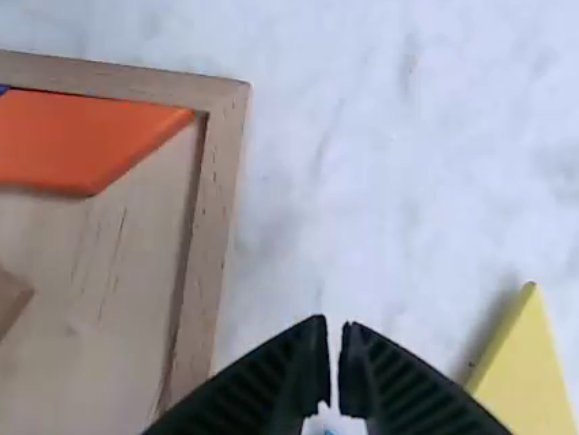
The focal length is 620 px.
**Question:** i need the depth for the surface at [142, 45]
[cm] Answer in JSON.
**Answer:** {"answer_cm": 19.1}

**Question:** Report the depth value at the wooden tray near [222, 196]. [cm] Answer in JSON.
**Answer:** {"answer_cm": 18.0}

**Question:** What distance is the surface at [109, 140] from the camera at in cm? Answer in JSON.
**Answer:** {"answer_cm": 18.0}

